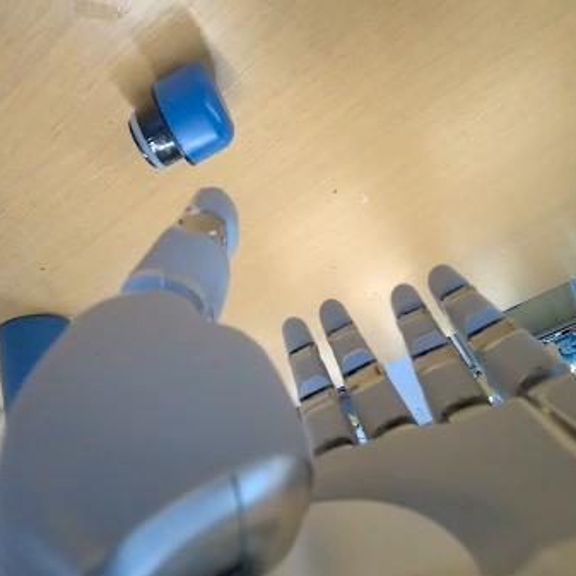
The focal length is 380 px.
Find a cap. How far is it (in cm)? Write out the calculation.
Location: (178, 118)
Opposite edges: (134, 142), (221, 99)
Span in pixels = √((221 − 134)² + (142 − 99)²) = 97 px
Actual span ≈ 5.5 cm
Depth = focal length × actual span / span in pixels = 380 × 5.5 / 97 = 21.5 cm
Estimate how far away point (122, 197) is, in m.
0.29
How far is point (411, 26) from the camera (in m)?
0.24
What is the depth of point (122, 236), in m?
0.32
